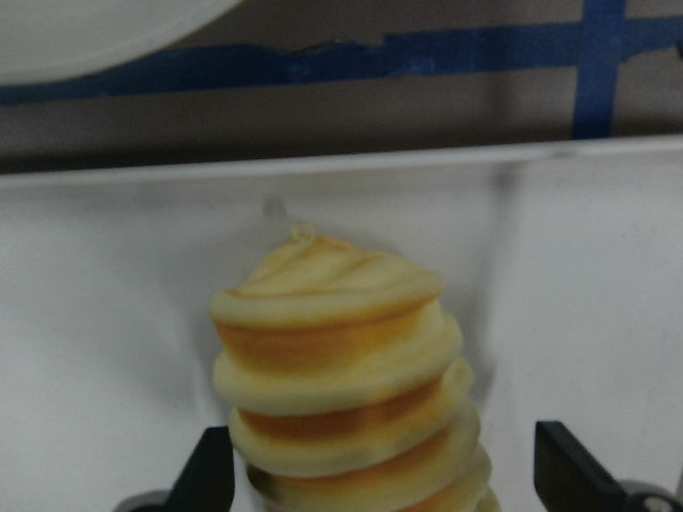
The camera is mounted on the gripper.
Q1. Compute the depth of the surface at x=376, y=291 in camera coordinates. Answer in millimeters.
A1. 108 mm.

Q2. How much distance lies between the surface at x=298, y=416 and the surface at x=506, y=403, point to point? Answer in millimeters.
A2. 78 mm.

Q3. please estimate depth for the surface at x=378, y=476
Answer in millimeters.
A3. 115 mm.

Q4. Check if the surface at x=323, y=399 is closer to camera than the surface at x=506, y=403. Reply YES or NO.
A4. YES.

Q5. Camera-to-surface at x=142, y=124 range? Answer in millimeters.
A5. 126 mm.

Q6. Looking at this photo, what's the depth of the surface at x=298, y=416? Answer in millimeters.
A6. 111 mm.

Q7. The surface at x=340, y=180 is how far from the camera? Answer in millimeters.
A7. 130 mm.

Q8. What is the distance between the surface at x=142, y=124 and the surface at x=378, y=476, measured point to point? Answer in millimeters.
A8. 104 mm.

